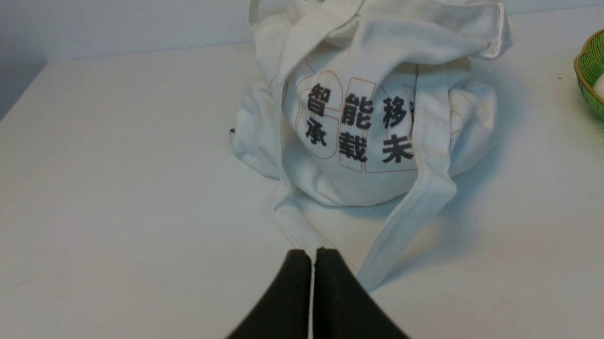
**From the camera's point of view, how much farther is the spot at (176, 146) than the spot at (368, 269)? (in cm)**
13.4 cm

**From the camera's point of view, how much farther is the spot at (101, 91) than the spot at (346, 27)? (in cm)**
20.2 cm

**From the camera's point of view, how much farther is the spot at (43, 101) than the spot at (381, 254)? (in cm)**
21.1 cm

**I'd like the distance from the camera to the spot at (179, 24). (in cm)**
51.9 cm

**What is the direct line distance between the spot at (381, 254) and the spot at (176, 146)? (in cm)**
22.7 cm

